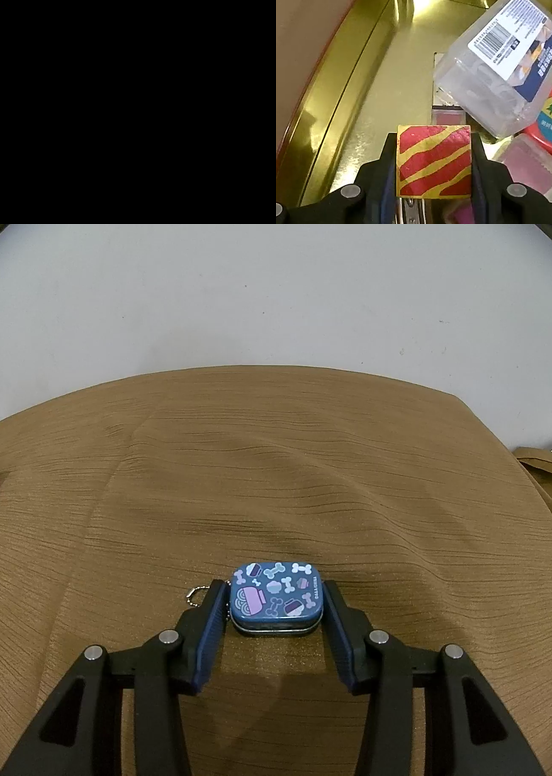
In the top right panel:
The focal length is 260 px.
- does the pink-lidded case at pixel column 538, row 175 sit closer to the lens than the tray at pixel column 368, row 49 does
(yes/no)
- Yes
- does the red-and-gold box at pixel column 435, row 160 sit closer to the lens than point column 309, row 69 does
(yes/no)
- Yes
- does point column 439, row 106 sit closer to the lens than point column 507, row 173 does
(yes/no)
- No
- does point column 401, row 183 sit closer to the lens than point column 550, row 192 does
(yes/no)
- Yes
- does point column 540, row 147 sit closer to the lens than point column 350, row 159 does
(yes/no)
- Yes
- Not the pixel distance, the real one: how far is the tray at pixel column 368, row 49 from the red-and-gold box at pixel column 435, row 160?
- Looks like 11.0 centimeters.
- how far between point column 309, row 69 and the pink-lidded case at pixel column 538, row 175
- ~17.8 centimeters
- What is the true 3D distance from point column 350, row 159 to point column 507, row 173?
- Best guess: 10.6 centimeters.
